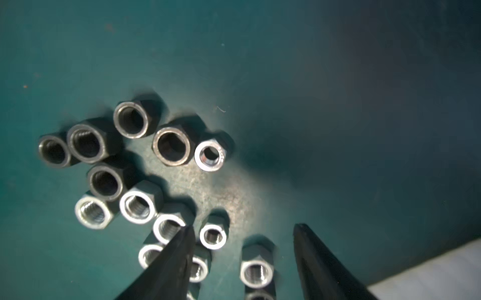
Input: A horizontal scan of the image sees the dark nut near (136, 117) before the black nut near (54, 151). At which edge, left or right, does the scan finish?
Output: left
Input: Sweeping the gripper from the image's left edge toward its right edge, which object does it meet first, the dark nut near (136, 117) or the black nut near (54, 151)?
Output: the black nut
